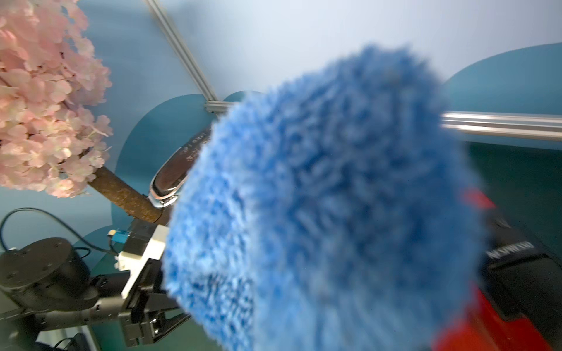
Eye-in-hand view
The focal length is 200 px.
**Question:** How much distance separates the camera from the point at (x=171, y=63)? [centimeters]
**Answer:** Approx. 72.8 centimeters.

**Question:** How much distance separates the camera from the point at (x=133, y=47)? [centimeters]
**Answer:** Approx. 62.9 centimeters.

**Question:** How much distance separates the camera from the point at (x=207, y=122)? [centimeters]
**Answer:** Approx. 89.4 centimeters.

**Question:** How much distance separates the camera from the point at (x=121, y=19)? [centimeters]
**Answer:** Approx. 59.2 centimeters.

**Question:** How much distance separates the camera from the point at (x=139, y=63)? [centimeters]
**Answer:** Approx. 65.0 centimeters.

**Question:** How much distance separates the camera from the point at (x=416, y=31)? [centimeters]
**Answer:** Approx. 37.5 centimeters.

